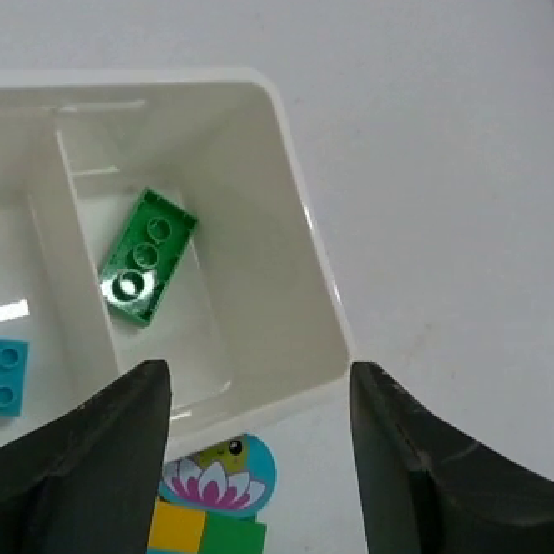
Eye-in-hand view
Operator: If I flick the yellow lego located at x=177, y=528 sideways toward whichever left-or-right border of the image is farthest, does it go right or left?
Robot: right
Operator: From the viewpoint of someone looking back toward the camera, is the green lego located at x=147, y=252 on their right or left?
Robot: right
